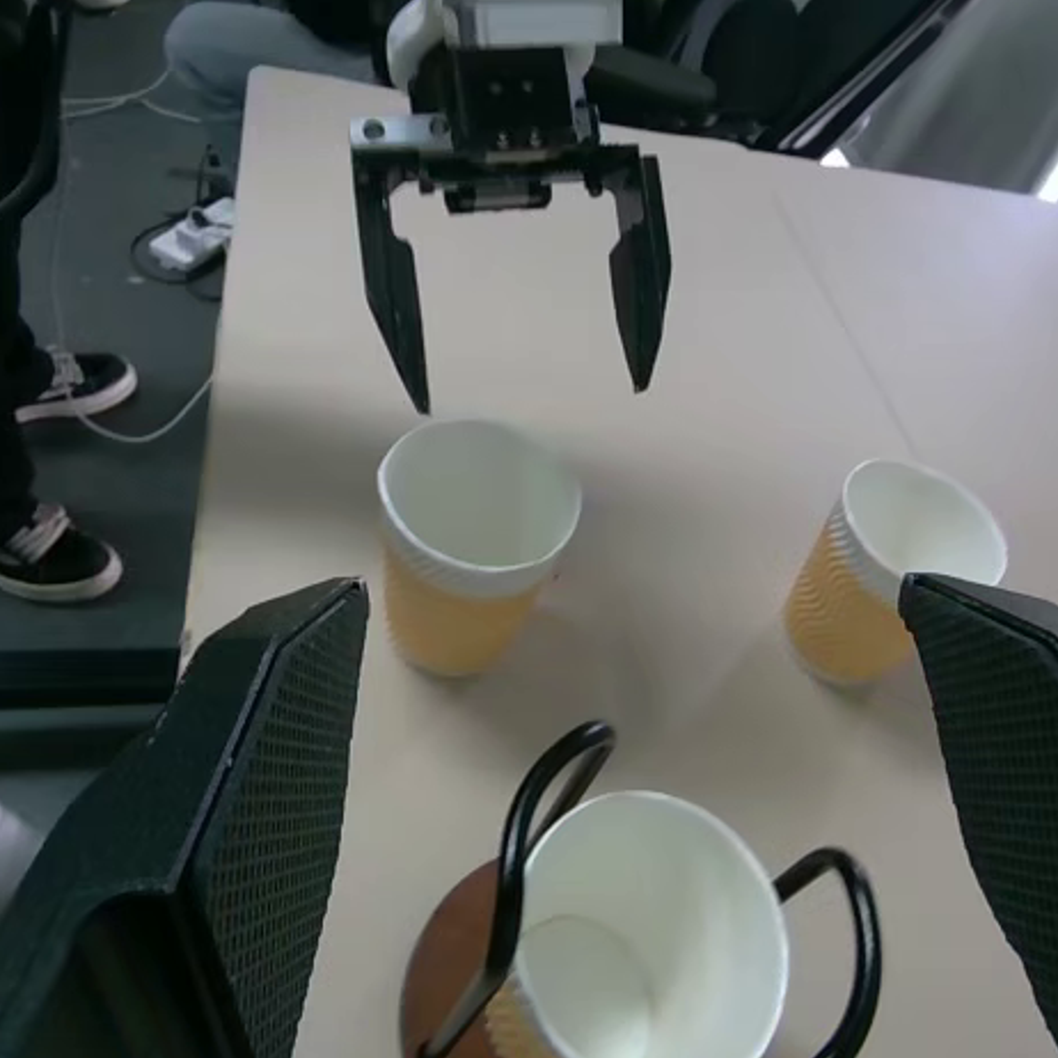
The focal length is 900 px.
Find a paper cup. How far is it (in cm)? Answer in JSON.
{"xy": [484, 509], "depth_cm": 36.3}
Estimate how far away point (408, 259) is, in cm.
28.0
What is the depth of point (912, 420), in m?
0.564
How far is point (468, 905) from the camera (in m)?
0.305
